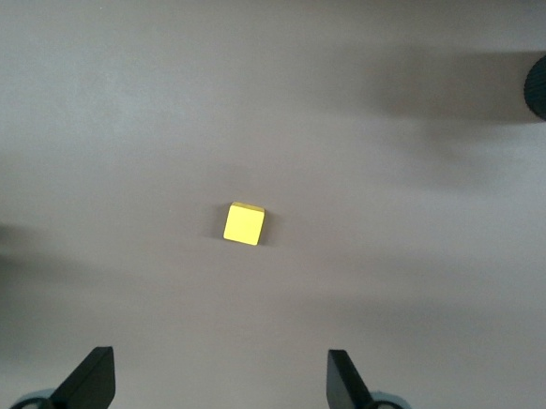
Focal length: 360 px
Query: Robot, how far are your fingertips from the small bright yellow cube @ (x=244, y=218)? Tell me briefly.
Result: Around 360 mm to the small bright yellow cube @ (x=244, y=218).
